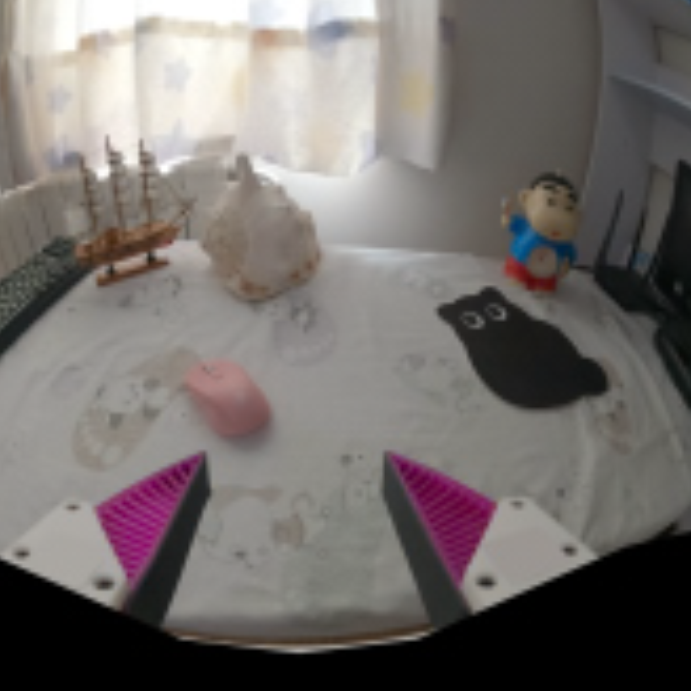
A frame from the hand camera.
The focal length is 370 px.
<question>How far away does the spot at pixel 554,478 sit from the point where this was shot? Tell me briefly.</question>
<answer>Approximately 350 mm.</answer>
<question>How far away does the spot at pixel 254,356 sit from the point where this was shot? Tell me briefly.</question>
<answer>Approximately 440 mm.</answer>
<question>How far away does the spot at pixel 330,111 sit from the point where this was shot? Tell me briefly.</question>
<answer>Approximately 591 mm.</answer>
